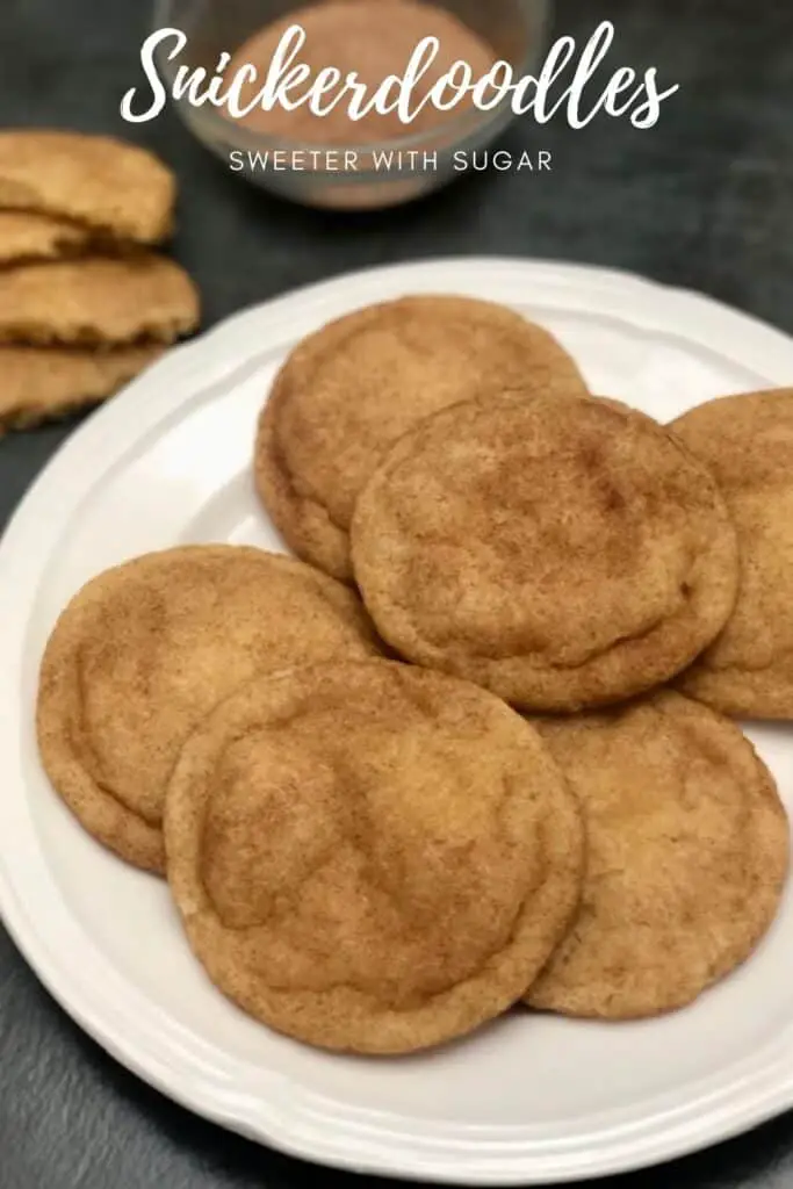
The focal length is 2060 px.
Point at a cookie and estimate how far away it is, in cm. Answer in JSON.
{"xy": [373, 854], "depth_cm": 40.6}
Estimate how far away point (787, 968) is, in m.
0.414
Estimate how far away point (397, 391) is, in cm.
47.5
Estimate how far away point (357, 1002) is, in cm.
39.8
